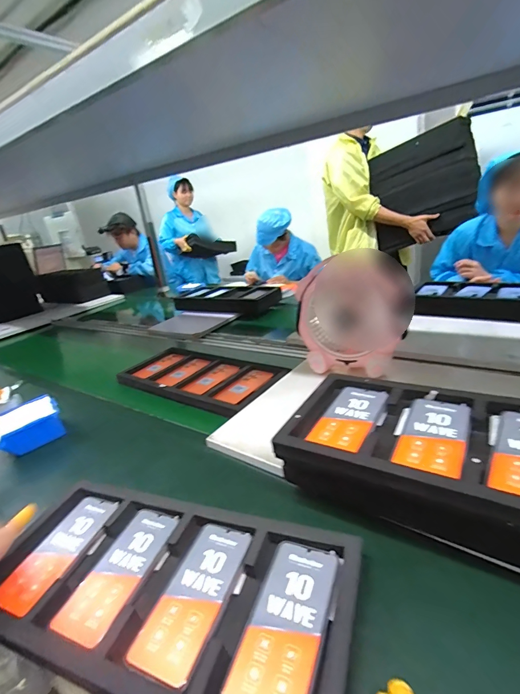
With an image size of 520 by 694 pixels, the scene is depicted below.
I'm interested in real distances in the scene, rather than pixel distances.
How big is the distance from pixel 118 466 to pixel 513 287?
1.246m

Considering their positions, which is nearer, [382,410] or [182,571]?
[182,571]

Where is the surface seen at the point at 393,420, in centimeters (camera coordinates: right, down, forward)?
(20.5, 11.3, 53.6)

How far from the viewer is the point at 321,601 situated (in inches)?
14.89

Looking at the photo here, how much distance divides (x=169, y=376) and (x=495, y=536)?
0.833 meters

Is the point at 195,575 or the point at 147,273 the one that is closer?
the point at 195,575

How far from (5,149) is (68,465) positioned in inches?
29.09

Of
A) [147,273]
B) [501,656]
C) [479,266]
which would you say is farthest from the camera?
[147,273]

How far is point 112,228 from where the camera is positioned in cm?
248.5

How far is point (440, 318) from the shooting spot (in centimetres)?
108.7

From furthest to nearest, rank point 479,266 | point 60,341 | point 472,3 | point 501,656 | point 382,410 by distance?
point 60,341, point 479,266, point 472,3, point 382,410, point 501,656

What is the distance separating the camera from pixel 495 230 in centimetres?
127.9

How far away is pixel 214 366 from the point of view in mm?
1020

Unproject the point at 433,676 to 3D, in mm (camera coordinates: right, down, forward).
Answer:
(161, 306, 325)

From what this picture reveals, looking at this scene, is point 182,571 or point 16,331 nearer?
point 182,571

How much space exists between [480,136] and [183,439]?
212.7cm

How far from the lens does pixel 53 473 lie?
2.332 feet

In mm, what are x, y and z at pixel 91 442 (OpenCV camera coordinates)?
(-370, 210, 767)

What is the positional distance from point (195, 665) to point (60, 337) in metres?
1.749

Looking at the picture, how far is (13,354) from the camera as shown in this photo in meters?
1.659

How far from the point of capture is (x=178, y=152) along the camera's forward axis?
1.444 meters

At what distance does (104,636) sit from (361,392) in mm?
469

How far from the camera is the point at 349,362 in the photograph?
32.74 inches
